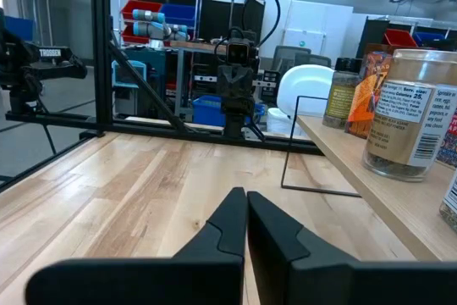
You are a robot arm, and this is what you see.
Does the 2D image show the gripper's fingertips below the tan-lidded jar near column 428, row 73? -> Yes.
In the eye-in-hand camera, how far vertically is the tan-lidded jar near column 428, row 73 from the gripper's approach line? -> About 0.041 m up.
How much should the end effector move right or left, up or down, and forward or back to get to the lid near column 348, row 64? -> 0.180 m to the right, 0.039 m up and 0.334 m forward to reach the lid near column 348, row 64.
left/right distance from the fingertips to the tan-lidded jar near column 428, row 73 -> My estimate is 0.156 m to the right.
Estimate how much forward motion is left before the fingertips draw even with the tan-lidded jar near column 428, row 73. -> Looks like 0.131 m.
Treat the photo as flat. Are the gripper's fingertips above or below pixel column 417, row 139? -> The gripper's fingertips appear below pixel column 417, row 139 in the photo.
